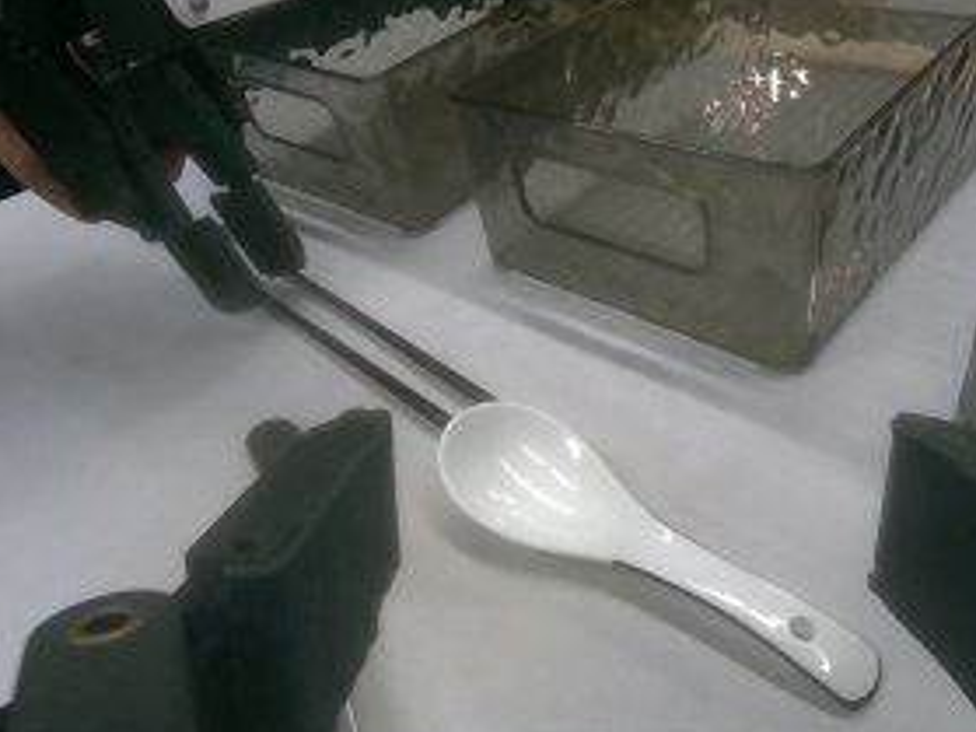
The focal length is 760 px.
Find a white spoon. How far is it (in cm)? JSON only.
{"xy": [529, 485], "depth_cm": 23.4}
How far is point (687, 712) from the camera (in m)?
0.183
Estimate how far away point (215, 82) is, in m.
0.303
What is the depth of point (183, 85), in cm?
28.6
